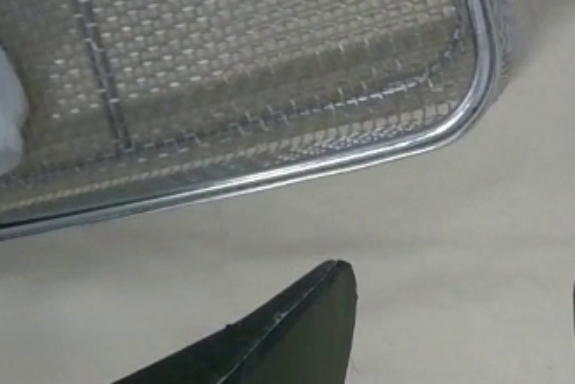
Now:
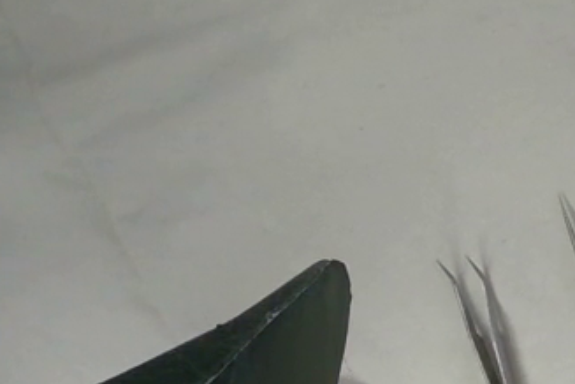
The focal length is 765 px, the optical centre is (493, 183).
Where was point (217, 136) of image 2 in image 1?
[403, 342]
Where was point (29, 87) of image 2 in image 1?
[217, 253]
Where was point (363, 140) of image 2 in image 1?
[552, 379]
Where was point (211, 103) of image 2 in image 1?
[407, 312]
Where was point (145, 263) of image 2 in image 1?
out of view
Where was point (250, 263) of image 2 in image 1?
out of view
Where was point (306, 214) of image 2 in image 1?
out of view
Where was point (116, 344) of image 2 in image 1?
out of view
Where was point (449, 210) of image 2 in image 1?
out of view
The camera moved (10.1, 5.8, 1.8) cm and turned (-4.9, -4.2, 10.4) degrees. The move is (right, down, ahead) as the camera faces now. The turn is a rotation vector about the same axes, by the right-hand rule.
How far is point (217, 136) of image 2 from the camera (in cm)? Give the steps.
Same point in image 1: (403, 342)
Lens distortion: small
With the camera's turn undone = (403, 342) rotated by (4.9, 4.2, -10.4) degrees = (484, 283)
Shift in x = 484 - 217 = 267 px
Pixels from centre = 484 - 493 = -9 px
Depth = (focal length * move right - pixels from centre * move ahead) / shift = (765 * 10.1 - (-9) * 1.8) / 267 = (7726.5 - (-16.2)) / 267 = 7742.7 / 267 = 29.0 cm
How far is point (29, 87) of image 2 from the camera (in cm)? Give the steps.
Same point in image 1: (217, 253)
Lens distortion: too large to triangulate
Estimated depth ~ 30.5 cm
